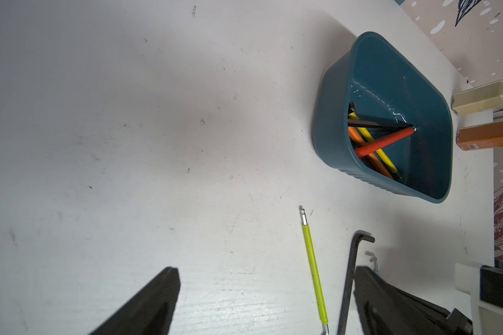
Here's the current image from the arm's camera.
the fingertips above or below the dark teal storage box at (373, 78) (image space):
below
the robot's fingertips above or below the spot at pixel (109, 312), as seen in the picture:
above
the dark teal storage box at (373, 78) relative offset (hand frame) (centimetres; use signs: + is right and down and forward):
[+16, -7, +24]
